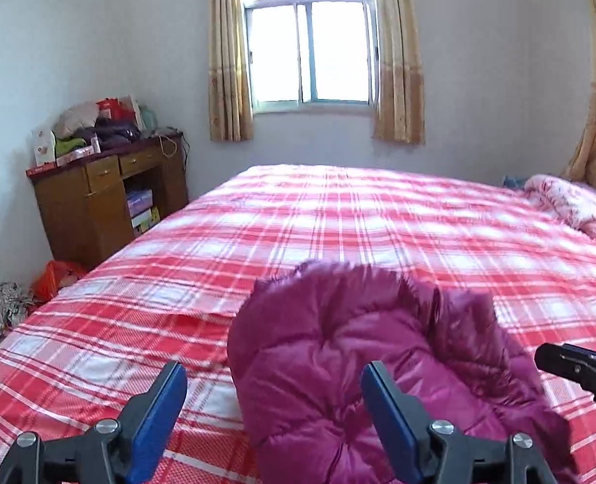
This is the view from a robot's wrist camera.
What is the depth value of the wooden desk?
Roughly 1.49 m from the viewpoint.

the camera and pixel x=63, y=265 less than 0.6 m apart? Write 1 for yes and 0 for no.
0

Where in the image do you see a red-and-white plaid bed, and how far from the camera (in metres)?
x=368, y=223, 0.72 m

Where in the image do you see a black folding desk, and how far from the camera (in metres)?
No black folding desk in view, so I can't say.

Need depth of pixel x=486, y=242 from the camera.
Looks like 0.64 m.

